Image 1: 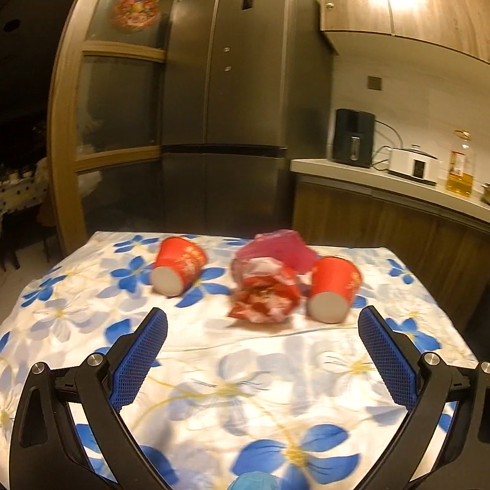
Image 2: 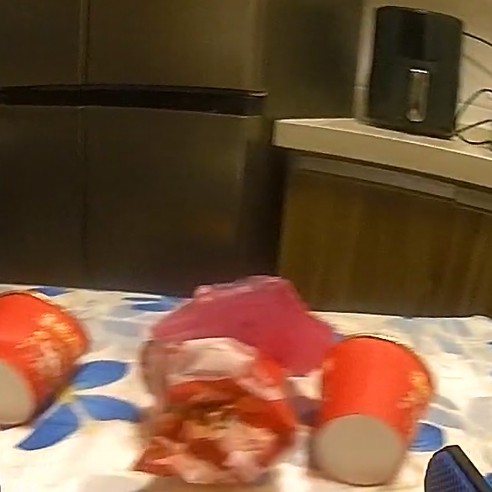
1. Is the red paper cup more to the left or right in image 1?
Right.
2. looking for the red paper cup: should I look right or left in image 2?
Right.
